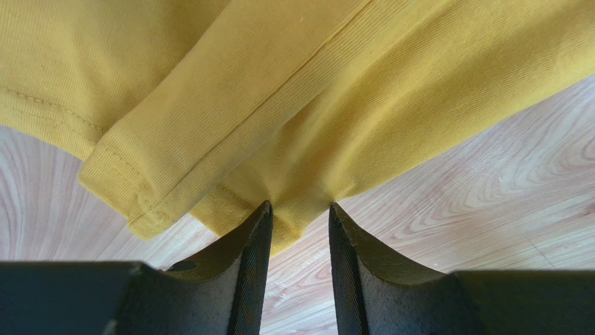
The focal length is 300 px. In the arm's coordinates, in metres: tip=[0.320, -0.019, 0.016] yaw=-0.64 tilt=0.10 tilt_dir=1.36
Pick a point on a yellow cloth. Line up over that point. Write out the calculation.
Yellow cloth: at (230, 103)
Going straight down, the gripper lands at: (300, 208)
Gap right in the image ~ -0.023 m
Gap up in the image ~ 0.064 m
Image right, in the arm's axes = (cos(yaw), sin(yaw)) = (cos(-0.64), sin(-0.64)) = (0.802, -0.597)
Image up, in the arm's axes = (-sin(yaw), cos(yaw)) = (0.597, 0.802)
Move = gap right * image right + gap up * image up = -0.023 * (0.802, -0.597) + 0.064 * (0.597, 0.802) = (0.020, 0.065) m
New position = tip + move = (0.320, -0.019) + (0.020, 0.065) = (0.340, 0.046) m
Distance to move = sqrt(0.020**2 + 0.065**2) = 0.068 m
Already lined up (within 0.02 m)? 0.068 >= 0.02, so no
